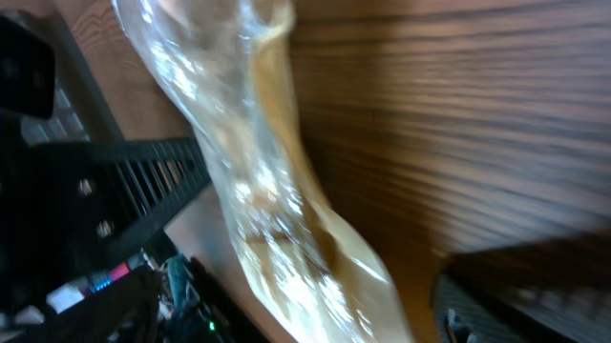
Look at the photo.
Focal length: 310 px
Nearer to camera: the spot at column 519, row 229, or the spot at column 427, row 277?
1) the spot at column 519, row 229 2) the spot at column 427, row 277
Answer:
1
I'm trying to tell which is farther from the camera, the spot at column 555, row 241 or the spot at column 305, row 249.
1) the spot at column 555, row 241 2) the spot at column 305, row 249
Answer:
2
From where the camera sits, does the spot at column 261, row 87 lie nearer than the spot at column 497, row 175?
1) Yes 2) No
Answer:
2
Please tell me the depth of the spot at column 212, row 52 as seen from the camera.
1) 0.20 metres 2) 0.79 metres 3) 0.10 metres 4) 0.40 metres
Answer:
3
